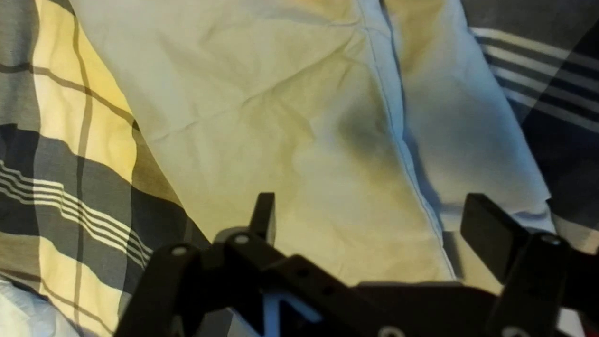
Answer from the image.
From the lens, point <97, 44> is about 0.30 meters away.
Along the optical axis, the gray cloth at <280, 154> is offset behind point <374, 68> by 0.04 meters.
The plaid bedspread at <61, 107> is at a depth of 0.39 meters.
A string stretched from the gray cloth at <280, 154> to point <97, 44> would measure 0.19 meters.
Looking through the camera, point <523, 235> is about 0.12 meters away.
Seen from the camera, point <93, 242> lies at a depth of 0.44 meters.
